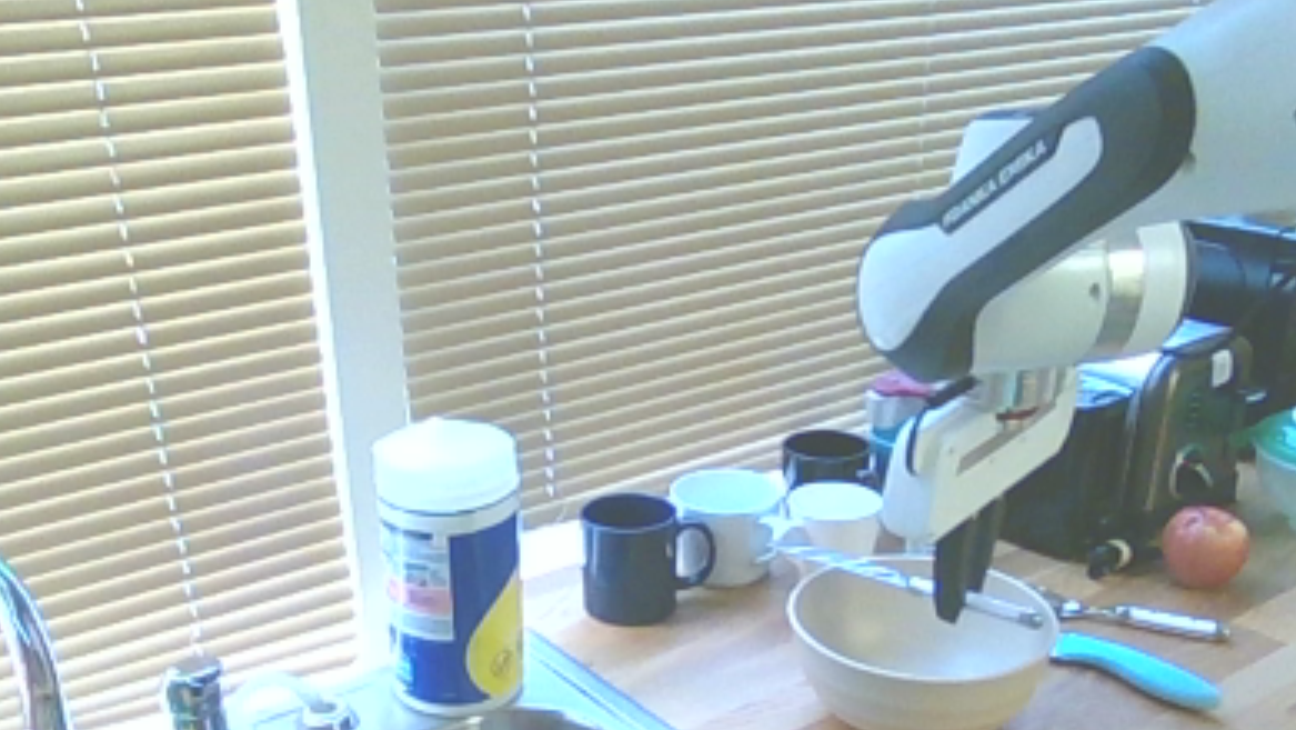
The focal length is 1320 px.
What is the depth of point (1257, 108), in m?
0.513
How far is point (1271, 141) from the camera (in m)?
0.515
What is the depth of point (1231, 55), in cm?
51.9
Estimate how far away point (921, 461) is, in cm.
81.2
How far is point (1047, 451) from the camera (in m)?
0.926
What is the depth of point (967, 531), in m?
0.890
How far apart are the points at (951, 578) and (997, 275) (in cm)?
33.3
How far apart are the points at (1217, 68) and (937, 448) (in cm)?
31.4
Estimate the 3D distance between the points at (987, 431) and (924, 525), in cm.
8.0
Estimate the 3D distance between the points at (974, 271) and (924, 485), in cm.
19.7
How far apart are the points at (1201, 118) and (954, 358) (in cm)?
19.4
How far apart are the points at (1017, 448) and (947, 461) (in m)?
0.102
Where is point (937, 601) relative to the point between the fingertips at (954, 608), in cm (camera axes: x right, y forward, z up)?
-1.4, -0.6, 0.5
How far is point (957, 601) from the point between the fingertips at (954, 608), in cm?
2.1
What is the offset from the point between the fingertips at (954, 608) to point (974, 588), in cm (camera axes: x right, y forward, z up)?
1.0, -1.3, 1.5
